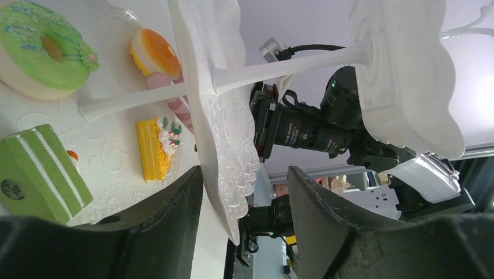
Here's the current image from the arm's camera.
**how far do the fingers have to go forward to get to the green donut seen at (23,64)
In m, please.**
0.06 m forward.

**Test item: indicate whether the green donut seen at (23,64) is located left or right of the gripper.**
Should be left.

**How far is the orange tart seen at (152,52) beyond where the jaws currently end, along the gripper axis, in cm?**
The orange tart seen at (152,52) is 19 cm ahead.

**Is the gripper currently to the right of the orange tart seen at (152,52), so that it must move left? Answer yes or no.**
Yes.

